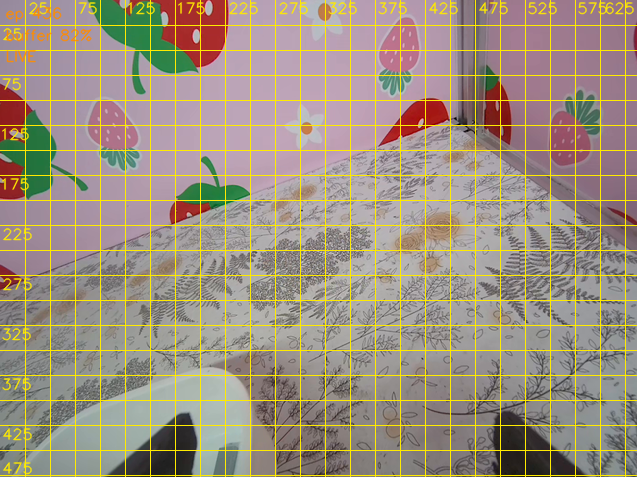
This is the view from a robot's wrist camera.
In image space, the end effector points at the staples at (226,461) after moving down.
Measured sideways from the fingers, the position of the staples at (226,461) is 83 millimetres to the left.
